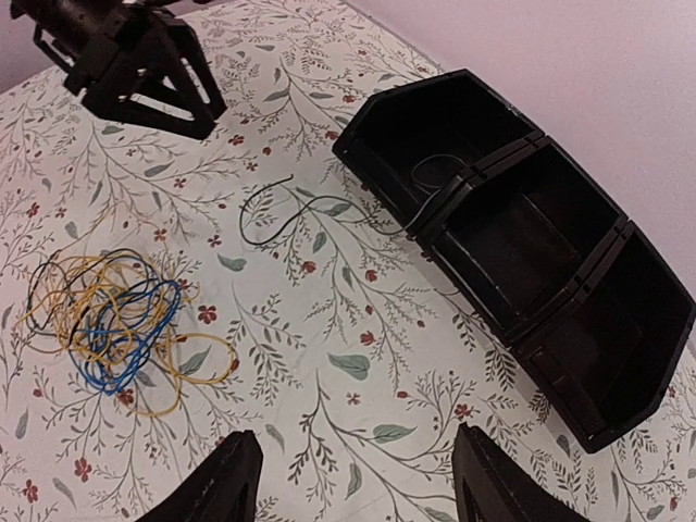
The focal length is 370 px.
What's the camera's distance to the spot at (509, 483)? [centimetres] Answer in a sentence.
The camera is separated from the spot at (509, 483) by 6.2 cm.

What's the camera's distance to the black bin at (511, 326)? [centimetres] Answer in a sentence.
The camera is separated from the black bin at (511, 326) by 26.6 cm.

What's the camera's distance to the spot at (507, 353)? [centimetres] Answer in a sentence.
The camera is separated from the spot at (507, 353) by 29.3 cm.

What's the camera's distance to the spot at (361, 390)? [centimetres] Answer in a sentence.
The camera is separated from the spot at (361, 390) by 26.7 cm.

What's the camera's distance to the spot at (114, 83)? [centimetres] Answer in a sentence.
The camera is separated from the spot at (114, 83) by 17.6 cm.

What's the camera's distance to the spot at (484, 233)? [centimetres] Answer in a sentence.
The camera is separated from the spot at (484, 233) by 34.9 cm.

